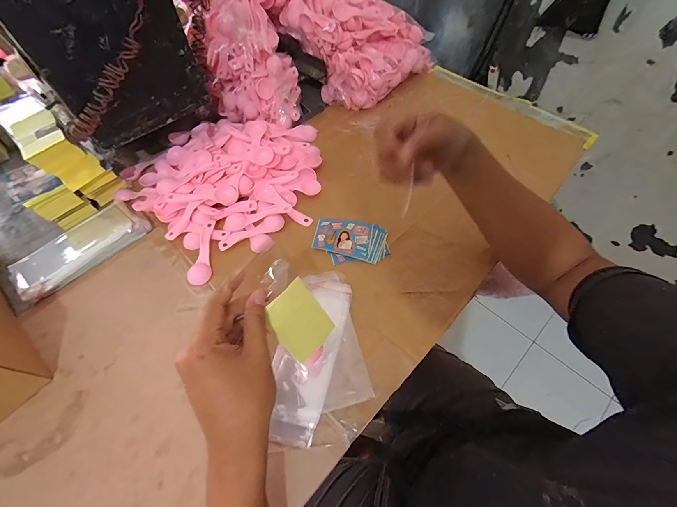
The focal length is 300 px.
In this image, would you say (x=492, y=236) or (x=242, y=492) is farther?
(x=492, y=236)

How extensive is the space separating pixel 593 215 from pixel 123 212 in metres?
1.420

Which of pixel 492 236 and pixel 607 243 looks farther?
pixel 607 243

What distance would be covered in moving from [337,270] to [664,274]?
1.272m

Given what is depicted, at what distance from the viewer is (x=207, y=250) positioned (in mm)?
484

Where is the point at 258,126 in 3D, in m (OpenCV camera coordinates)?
(-0.153, -0.243, 0.578)

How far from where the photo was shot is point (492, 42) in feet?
3.246

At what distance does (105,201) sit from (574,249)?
2.576 ft

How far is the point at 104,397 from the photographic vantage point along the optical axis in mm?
379

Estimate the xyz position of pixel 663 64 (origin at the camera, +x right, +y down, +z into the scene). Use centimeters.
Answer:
(84.3, -49.2, 78.5)

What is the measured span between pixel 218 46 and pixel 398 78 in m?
0.383

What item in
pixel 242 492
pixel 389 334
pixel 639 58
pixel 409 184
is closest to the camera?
pixel 242 492

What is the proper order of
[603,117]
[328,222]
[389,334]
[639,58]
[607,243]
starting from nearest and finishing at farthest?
[389,334], [328,222], [639,58], [603,117], [607,243]

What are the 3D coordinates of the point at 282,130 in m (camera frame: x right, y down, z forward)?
(-0.116, -0.257, 0.631)

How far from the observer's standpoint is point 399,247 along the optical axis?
0.479 metres

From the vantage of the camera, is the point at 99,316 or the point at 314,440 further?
the point at 99,316

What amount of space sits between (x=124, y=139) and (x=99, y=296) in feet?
0.839

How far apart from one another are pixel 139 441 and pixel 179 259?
0.820 ft

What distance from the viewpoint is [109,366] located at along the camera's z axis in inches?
15.87

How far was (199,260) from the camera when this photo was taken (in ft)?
1.565

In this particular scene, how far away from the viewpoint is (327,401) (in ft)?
1.198

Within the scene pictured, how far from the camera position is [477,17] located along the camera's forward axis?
0.988 m

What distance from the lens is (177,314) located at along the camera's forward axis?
0.438 metres
